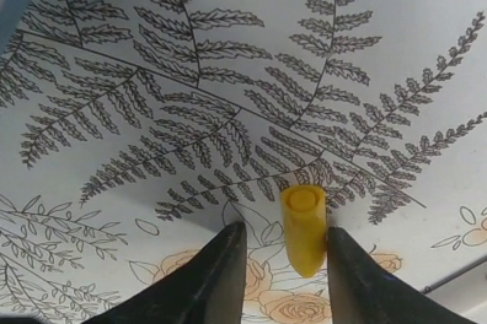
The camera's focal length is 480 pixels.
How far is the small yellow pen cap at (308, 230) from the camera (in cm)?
14.4
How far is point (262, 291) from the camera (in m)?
0.178
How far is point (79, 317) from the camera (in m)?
0.185
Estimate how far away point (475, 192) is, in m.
0.140
